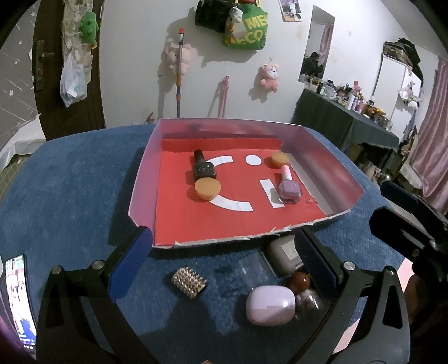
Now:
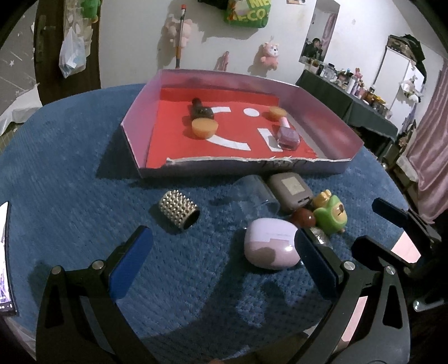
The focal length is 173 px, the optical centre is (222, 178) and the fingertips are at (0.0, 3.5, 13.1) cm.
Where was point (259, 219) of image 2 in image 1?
[259, 288]
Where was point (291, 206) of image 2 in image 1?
[288, 270]
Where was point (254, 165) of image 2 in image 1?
[255, 239]
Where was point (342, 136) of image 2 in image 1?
[344, 176]
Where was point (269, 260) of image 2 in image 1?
[267, 322]
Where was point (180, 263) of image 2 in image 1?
[193, 324]
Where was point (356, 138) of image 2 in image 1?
[359, 178]
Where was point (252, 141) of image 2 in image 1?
[254, 199]
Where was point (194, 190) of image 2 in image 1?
[201, 259]
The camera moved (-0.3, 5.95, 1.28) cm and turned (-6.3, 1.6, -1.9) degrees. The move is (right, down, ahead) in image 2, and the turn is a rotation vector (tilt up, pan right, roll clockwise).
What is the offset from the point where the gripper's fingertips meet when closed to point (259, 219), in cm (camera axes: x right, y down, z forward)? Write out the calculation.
In image 1: (259, 288)
Lens distortion: too large to triangulate
Estimated depth ~ 14.5 cm
Right of the camera ~ 3.3 cm
Down from the camera ~ 3.5 cm
From the fingertips = (right, down, depth) - fingertips = (3.3, 3.5, 14.5) - (0.0, 3.5, 13.1) = (3.3, 0.0, 1.4) cm
Between the fingers? maybe
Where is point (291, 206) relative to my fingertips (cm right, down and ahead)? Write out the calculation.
In image 1: (288, 270)
Lens distortion: too large to triangulate
Estimated depth ~ 16.3 cm
Right of the camera ~ 6.9 cm
Down from the camera ~ 2.8 cm
From the fingertips = (right, down, depth) - fingertips = (6.9, 2.8, 16.3) - (0.0, 3.5, 13.1) = (6.9, -0.7, 3.2) cm
Between the fingers? no
